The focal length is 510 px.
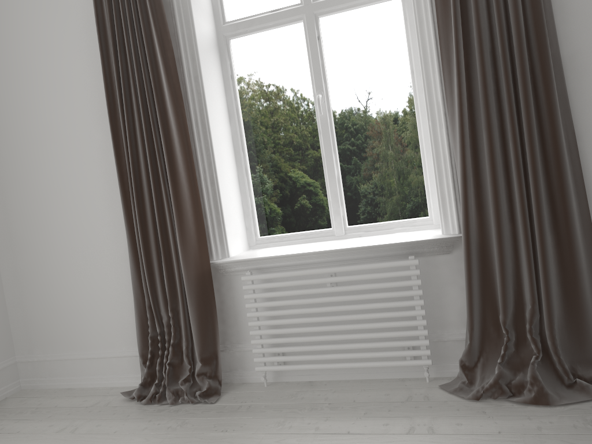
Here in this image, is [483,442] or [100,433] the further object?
[100,433]

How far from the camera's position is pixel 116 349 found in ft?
9.85

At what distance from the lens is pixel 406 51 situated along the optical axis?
8.92 feet

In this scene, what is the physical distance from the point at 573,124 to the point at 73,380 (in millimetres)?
3009

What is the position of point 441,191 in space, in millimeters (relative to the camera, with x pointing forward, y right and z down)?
(2420, 686, -143)

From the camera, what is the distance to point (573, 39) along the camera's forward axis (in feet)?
7.16

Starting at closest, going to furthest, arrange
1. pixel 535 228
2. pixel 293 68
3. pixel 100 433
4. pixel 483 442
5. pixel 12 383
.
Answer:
1. pixel 483 442
2. pixel 535 228
3. pixel 100 433
4. pixel 293 68
5. pixel 12 383

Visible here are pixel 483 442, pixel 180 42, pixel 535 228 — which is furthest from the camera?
pixel 180 42

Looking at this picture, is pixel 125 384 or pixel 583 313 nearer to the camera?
pixel 583 313

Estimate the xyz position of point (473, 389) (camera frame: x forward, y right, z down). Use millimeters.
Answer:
(2238, 774, 733)

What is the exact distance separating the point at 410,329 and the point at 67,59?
7.81 feet

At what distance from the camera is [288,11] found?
112 inches

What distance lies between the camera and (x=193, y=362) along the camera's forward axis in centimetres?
272

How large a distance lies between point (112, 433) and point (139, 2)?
6.91ft

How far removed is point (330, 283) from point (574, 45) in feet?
4.92

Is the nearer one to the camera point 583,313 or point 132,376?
point 583,313

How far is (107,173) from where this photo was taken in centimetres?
290

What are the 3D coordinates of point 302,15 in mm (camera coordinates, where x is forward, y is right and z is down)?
(2824, 37, -1138)

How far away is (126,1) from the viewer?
262cm

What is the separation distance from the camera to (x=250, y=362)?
9.05 feet

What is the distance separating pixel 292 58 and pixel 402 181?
3.05 ft

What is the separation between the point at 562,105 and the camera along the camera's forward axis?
7.09ft

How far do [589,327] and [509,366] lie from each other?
0.37 meters
